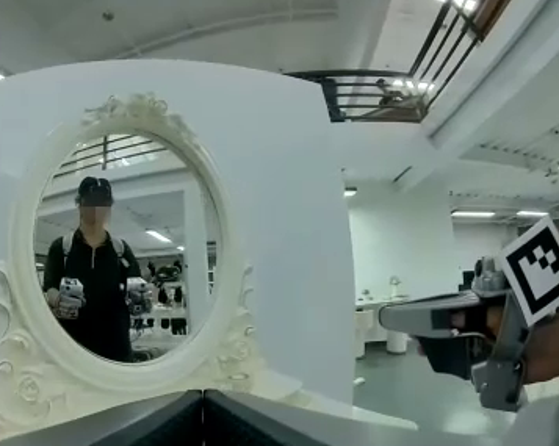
Tell me which of the point at (209, 248) and the point at (292, 327) sits nearer to the lens.
=> The point at (209, 248)
Tell me which of the point at (343, 388) and the point at (96, 428) sits nearer to the lens.
=> The point at (96, 428)
Tell me which of the point at (39, 252) and the point at (389, 377) sits nearer to the lens.
=> The point at (39, 252)
How much distance separates the camera from the point at (193, 107)? No need to be exact.
=> Approximately 104 centimeters
